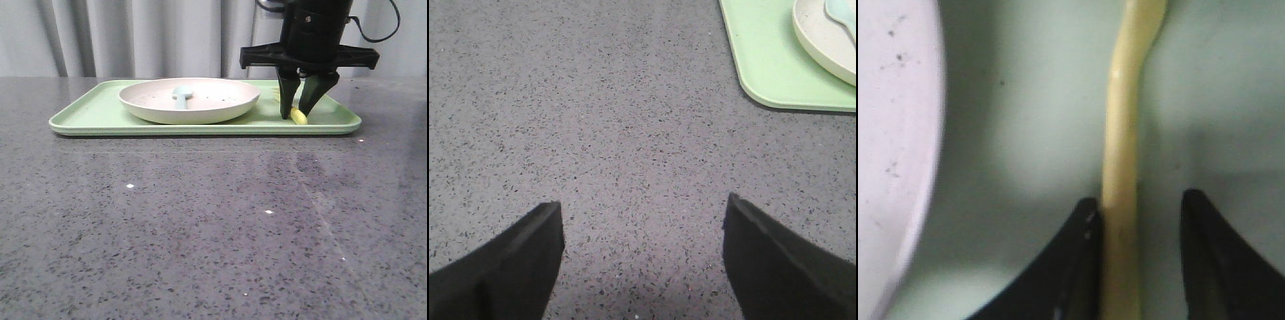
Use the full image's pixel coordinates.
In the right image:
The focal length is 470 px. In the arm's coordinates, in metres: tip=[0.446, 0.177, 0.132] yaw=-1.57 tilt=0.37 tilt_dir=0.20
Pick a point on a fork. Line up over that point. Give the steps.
Fork: at (1124, 122)
Going straight down, the gripper lands at: (1149, 228)
Gap right in the image ≈ -0.005 m
Gap up in the image ≈ 0.027 m
Image right, in the arm's axes = (cos(yaw), sin(yaw)) = (cos(-1.57), sin(-1.57)) = (0.001, -1.000)
Image up, in the arm's axes = (-sin(yaw), cos(yaw)) = (1.000, 0.001)
Move = gap right × image right + gap up × image up = -0.005 × (0.001, -1.000) + 0.027 × (1.000, 0.001) = (0.027, 0.005) m
Goal = tip + move = (0.446, 0.177) + (0.027, 0.005) = (0.473, 0.182) m
Distance to move = √(0.027² + 0.005²) = 0.027 m
Already lined up (within 0.02 m)? 0.027 ≥ 0.02, so no
